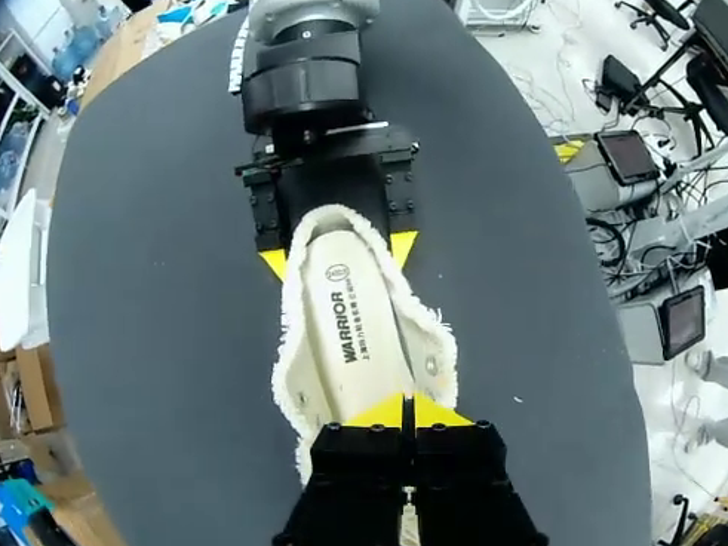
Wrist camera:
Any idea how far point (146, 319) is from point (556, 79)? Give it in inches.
Approximately 74.6in.
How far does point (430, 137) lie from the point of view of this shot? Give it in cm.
Approximately 27.4cm.
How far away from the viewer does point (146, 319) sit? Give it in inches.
Approximately 10.2in.
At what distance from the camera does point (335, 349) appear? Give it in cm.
Approximately 21.7cm.
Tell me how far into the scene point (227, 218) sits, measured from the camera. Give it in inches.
Approximately 10.7in.
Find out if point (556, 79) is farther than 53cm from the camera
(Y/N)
Y.
